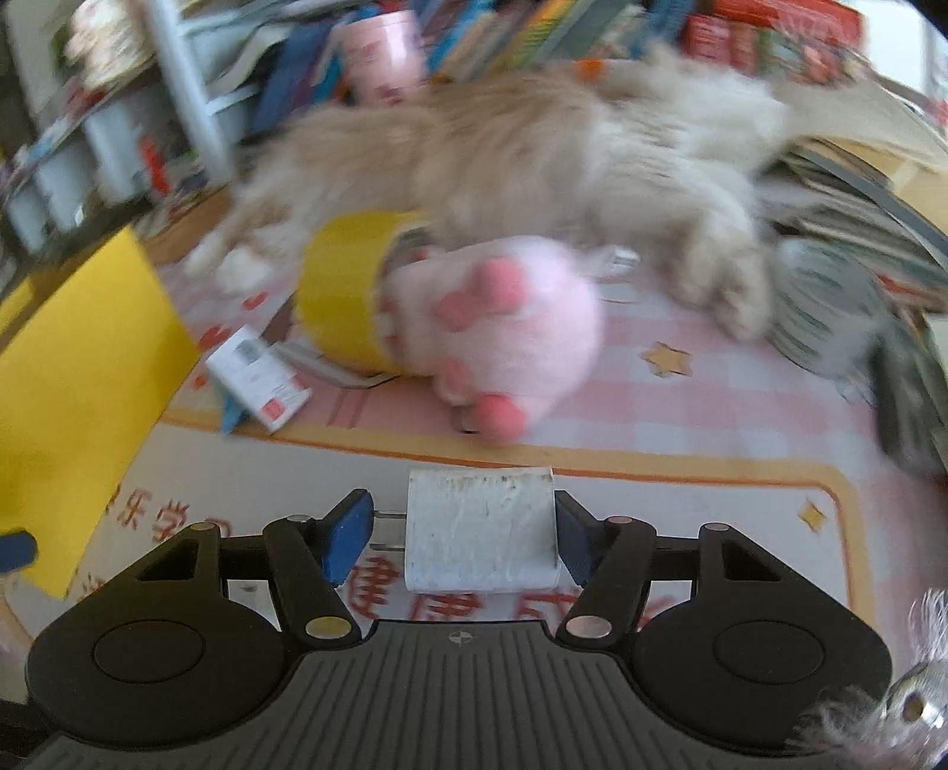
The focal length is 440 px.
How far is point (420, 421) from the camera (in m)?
0.21
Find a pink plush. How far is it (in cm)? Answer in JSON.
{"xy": [502, 321], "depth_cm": 16.1}
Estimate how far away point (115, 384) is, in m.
0.22
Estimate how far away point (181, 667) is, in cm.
4.2
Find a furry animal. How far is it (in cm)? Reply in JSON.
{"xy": [646, 156], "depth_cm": 23.4}
